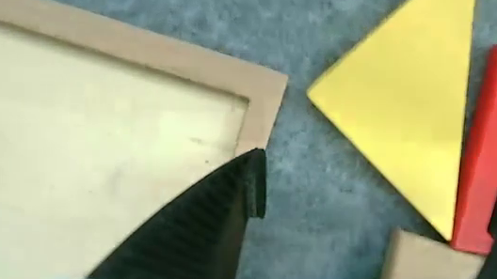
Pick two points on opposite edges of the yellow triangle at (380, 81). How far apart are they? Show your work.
Actual size ≈ 4.5 cm
Opposite edges: (321, 76), (465, 90)
Size in the image = sqrt((465 - 321)^2 + (90 - 76)^2) = 145 px
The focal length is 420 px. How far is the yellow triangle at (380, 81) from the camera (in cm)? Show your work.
Depth = focal length * actual size / size in the image = 420 * 4.5 / 145 = 13.0 cm
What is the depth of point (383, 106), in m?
0.134
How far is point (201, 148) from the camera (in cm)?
14.4
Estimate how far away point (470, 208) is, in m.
0.138
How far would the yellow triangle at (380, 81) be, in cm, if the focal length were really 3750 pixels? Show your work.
Depth = focal length * actual size / size in the image = 3750 * 4.5 / 145 = 116.4 cm
